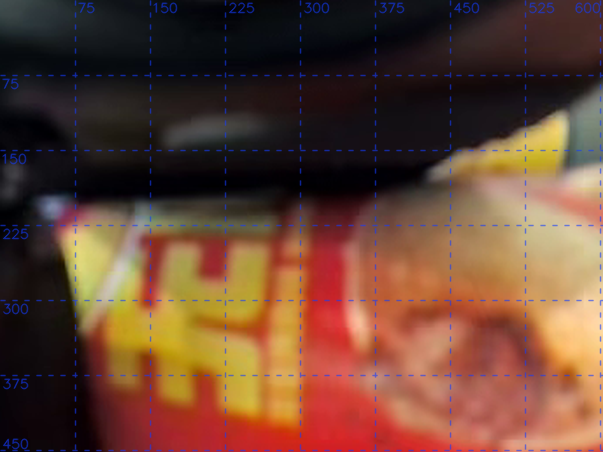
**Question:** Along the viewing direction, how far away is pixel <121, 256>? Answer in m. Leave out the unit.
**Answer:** 0.072

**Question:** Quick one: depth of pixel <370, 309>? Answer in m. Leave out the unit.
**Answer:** 0.071

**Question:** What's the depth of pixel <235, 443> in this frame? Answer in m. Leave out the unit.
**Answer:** 0.068

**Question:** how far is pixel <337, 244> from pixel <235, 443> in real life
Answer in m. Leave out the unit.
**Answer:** 0.031

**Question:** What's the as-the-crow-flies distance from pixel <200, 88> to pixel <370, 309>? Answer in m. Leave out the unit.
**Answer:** 0.036

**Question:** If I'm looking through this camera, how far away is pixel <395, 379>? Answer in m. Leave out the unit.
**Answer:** 0.069

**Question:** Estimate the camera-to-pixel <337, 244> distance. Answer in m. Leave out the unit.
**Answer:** 0.075

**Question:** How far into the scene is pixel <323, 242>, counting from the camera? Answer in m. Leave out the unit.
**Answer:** 0.075

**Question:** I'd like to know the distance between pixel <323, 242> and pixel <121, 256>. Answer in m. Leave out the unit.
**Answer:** 0.028

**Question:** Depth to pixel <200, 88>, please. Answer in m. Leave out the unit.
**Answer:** 0.052

